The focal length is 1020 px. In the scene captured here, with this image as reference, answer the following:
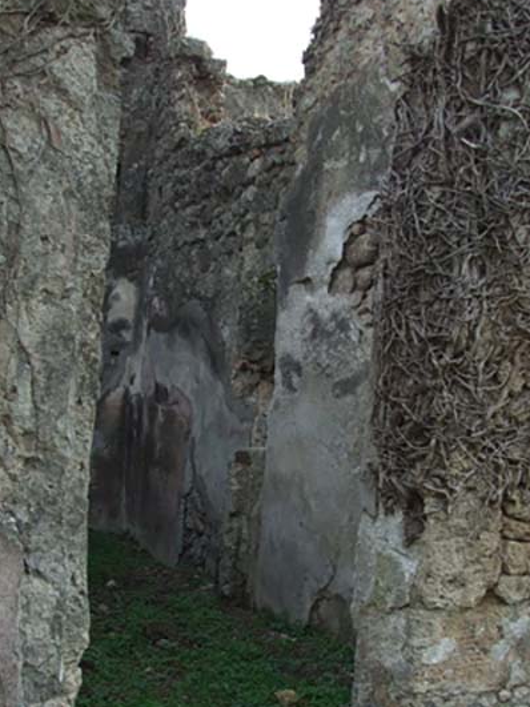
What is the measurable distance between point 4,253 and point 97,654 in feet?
9.34

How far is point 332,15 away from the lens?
6145mm

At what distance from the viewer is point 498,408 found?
355 cm

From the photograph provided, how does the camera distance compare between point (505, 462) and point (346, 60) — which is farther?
point (346, 60)

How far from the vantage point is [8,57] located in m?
2.89

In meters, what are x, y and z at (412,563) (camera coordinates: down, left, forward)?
(0.74, -0.51, 3.50)

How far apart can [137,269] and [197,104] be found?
1.46 m

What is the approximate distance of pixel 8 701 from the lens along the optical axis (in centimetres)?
277

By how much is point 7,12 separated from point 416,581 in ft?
7.17

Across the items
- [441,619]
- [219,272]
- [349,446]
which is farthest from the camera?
[219,272]

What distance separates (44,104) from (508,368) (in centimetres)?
177

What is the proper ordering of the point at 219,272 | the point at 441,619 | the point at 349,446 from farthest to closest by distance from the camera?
the point at 219,272 → the point at 349,446 → the point at 441,619

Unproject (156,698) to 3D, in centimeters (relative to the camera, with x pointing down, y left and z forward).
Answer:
(154, 49, 445)

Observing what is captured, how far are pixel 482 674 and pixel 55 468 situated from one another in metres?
1.70

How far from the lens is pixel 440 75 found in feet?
12.5

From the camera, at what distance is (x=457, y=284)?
358cm

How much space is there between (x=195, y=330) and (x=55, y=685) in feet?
16.1

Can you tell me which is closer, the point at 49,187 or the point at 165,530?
the point at 49,187

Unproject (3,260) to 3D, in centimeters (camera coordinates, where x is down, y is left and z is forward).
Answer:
(-25, 71, 284)

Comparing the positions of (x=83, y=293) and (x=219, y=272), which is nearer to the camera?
(x=83, y=293)

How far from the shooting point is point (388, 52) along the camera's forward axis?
5.62 meters

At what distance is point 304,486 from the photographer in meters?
6.04

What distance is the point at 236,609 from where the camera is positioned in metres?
6.37
